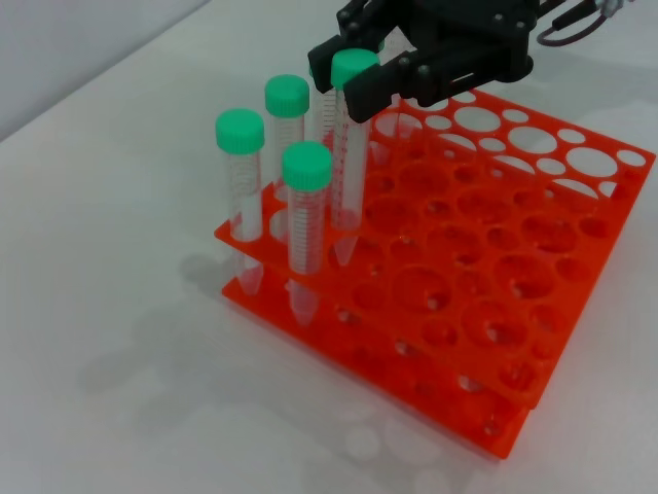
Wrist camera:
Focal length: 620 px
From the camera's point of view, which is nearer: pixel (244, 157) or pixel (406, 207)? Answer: Pixel (244, 157).
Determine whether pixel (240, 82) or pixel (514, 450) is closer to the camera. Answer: Pixel (514, 450).
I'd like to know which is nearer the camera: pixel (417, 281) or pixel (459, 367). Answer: Pixel (459, 367).
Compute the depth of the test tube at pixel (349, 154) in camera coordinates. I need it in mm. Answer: 286mm.
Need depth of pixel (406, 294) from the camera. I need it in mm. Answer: 309mm.
